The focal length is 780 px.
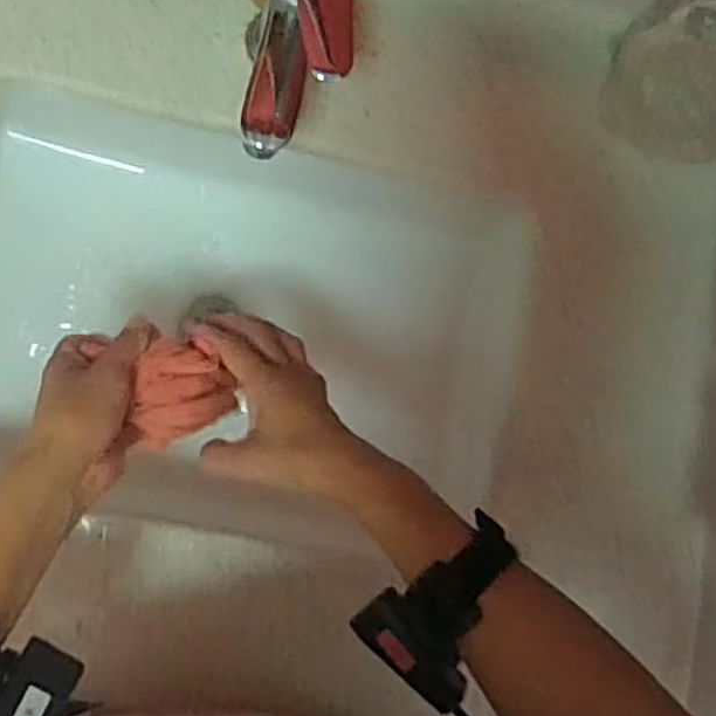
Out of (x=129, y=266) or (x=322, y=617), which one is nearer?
(x=322, y=617)

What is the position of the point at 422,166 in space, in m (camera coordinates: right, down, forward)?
(0.051, -0.155, 0.623)

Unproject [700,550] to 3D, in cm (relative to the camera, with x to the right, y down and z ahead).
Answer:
(25.9, 14.4, 63.9)

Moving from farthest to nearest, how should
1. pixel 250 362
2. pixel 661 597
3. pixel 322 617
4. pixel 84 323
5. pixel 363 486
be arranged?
pixel 84 323 > pixel 661 597 > pixel 322 617 > pixel 250 362 > pixel 363 486

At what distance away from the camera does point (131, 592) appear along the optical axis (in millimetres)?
553

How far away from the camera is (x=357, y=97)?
0.599 metres

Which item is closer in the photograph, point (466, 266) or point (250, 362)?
point (250, 362)

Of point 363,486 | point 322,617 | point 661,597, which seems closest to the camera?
point 363,486

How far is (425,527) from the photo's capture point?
45.4 centimetres

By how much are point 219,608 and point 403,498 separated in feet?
0.625

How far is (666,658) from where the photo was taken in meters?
0.629

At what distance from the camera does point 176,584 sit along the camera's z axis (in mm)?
562

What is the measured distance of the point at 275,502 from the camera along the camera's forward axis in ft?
1.874

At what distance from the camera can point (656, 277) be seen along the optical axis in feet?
2.141

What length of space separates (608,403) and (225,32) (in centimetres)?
41.9

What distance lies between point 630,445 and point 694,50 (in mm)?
301

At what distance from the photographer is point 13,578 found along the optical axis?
0.395 meters

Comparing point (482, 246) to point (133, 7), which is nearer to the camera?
point (133, 7)

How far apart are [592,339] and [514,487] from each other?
13.4cm

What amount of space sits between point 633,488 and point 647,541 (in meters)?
0.040

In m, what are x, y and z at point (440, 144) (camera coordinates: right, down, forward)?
(0.065, -0.172, 0.619)

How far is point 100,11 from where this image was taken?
54.4 centimetres

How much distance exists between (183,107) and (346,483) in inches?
11.83
